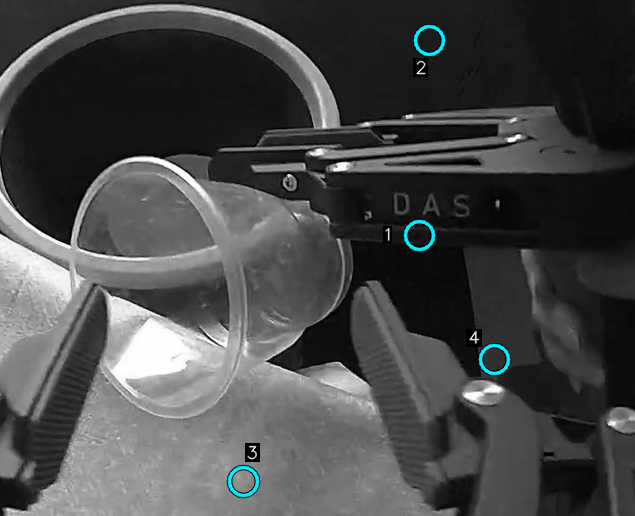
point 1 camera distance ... 12.5 centimeters
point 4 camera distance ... 97.7 centimeters
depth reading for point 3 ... 15.9 centimeters
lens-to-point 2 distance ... 62.5 centimeters
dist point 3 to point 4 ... 91.2 centimeters
